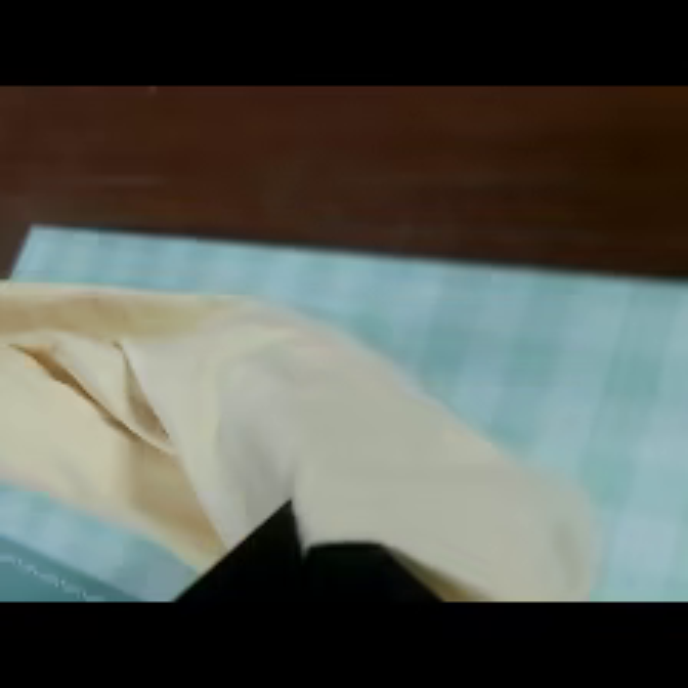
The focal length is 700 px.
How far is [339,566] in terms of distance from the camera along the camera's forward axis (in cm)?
14.9
